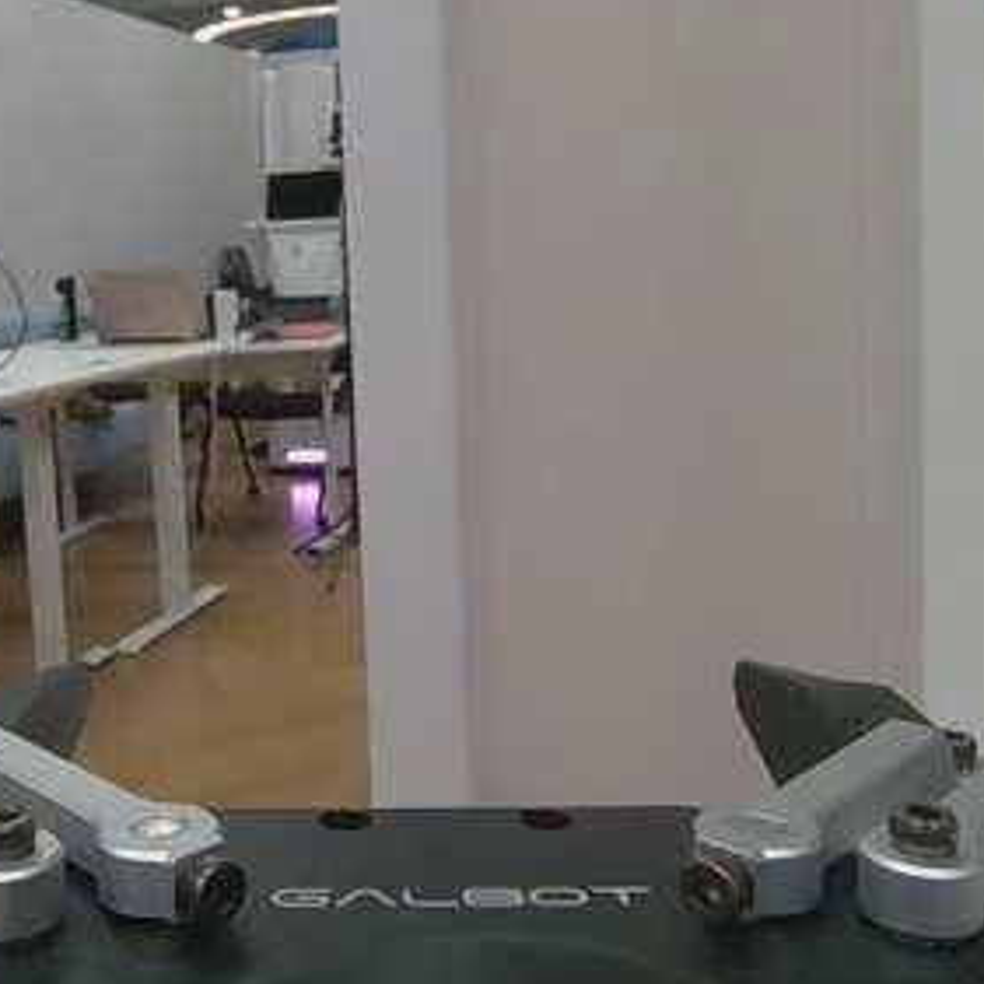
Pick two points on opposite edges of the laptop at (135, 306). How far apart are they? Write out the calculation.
Actual size ≈ 38.3 cm
Opposite edges: (89, 306), (208, 306)
Size in pixels = 208 − 89 = 119 px
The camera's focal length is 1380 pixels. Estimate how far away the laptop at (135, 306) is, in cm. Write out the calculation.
Distance from the camera = focal length × actual size ÷ size in pixels = 1380 × 38.3 ÷ 119 = 444.2 cm
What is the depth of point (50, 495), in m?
3.12
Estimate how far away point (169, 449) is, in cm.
368.6
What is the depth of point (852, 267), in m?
0.63
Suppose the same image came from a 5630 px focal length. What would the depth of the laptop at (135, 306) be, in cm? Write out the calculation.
Distance from the camera = focal length × actual size ÷ size in pixels = 5630 × 38.3 ÷ 119 = 1812.0 cm
